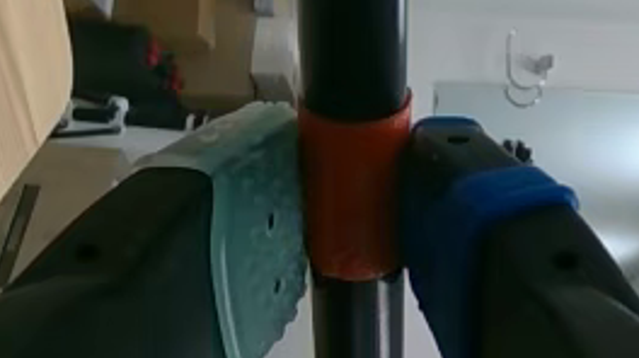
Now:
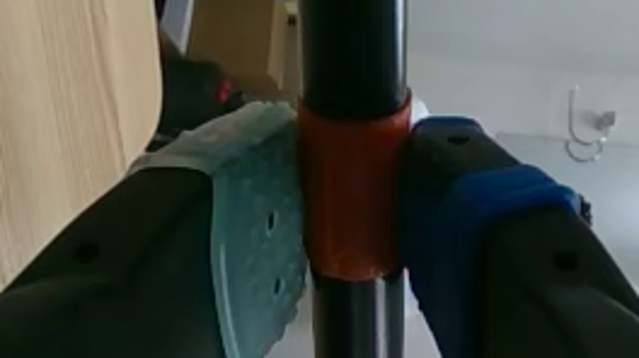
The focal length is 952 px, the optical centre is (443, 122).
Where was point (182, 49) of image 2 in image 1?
[108, 13]
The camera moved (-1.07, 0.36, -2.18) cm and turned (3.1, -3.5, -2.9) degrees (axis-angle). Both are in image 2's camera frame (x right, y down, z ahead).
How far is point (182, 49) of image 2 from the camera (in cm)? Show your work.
Same point in image 1: (108, 13)
Lens distortion: small
Corrected for the turn = (108, 13) rotated by (-3.1, 3.5, 2.9) degrees = (178, 52)
Shift in x = 178 − 182 = -4 px, too small to triangulate
Depth ≈ 242.0 cm
